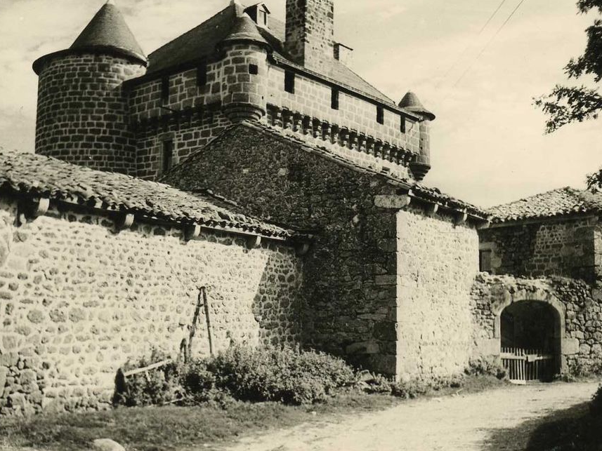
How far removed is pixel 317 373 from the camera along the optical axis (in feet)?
41.0

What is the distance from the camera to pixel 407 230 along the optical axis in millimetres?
13973

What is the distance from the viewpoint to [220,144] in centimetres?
1659

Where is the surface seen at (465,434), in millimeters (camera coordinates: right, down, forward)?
(2278, 2902, 9544)

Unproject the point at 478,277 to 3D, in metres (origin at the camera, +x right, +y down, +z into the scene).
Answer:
(4.33, 1.27, 16.87)

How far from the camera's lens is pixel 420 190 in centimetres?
1399

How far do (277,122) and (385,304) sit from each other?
9.04 m

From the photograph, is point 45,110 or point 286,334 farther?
point 45,110

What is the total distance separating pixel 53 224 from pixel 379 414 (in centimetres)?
598

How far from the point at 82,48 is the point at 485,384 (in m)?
16.6

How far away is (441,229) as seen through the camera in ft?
50.3

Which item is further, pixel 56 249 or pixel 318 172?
pixel 318 172

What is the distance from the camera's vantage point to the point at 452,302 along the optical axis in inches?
616

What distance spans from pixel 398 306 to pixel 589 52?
5.89 meters

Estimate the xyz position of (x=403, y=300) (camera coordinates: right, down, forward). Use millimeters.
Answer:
(2036, 1492, 13650)

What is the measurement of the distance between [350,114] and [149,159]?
702cm

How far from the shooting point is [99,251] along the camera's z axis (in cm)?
1071

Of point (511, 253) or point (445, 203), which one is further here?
point (511, 253)

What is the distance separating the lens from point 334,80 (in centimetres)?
2289

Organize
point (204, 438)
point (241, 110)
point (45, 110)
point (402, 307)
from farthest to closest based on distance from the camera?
point (45, 110) → point (241, 110) → point (402, 307) → point (204, 438)

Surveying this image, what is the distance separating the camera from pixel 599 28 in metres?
9.76

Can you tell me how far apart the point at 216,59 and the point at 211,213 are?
921cm

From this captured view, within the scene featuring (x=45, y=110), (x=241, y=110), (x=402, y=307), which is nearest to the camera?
(x=402, y=307)
